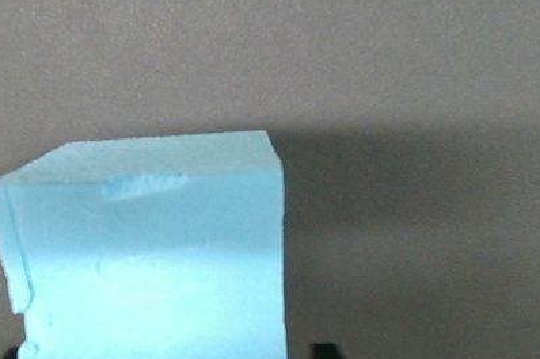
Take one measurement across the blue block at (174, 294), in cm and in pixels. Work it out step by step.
Physical size ≈ 5.1 cm
Edges: (11, 304), (281, 288)
Size in the image = √((281 − 11)² + (304 − 288)²) = 270 px
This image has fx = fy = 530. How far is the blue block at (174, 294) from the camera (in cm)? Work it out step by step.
Distance from the camera = focal length × physical size / size in the image = 530 × 5.1 / 270 = 10.0 cm
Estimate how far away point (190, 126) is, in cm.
15.3
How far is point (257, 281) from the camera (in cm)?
9.8
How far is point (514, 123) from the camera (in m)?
0.15
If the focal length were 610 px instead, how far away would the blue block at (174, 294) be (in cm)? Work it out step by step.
Distance from the camera = focal length × physical size / size in the image = 610 × 5.1 / 270 = 11.5 cm
